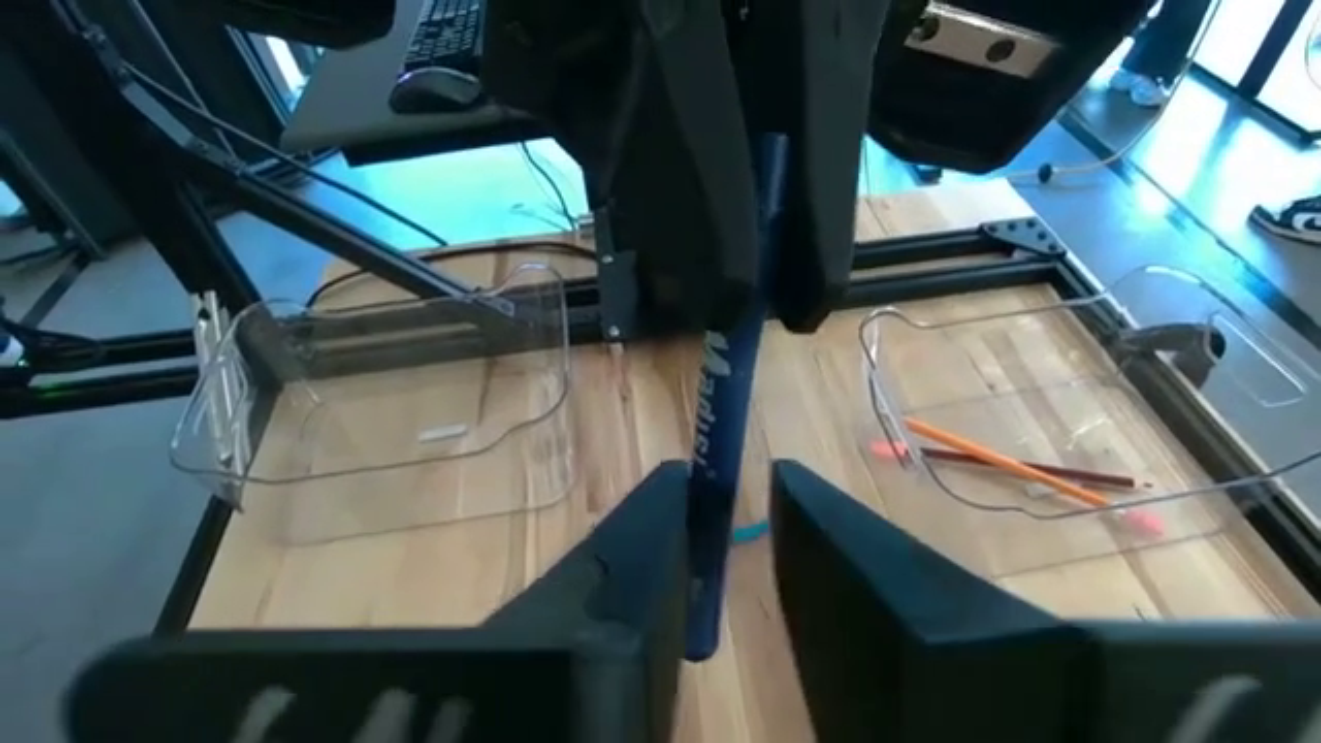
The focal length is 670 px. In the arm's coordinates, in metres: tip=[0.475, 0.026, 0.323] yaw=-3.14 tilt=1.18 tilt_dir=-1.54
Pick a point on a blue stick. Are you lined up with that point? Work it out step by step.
Blue stick: pixel (711, 475)
Where the gripper would land if lowered vertically: (737, 485)
Error right in the picture ≈ -0.004 m
Error up in the picture ≈ -0.001 m
Picture right, in the arm's axes = (cos(yaw), sin(yaw)) = (cos(-3.14), sin(-3.14)) = (-1.000, -0.002)
Picture up, in the arm's axes = (-sin(yaw), cos(yaw)) = (0.002, -1.000)
Move = error right × picture right + error up × picture up = -0.004 × (-1.000, -0.002) + (-0.001) × (0.002, -1.000) = (0.004, 0.001) m
Target = tip + move = (0.475, 0.026) + (0.004, 0.001) = (0.479, 0.027) m
Length of the move = √(0.004² + 0.001²) = 0.004 m
Lined up (within 0.02 m)? 0.004 < 0.02, so yes
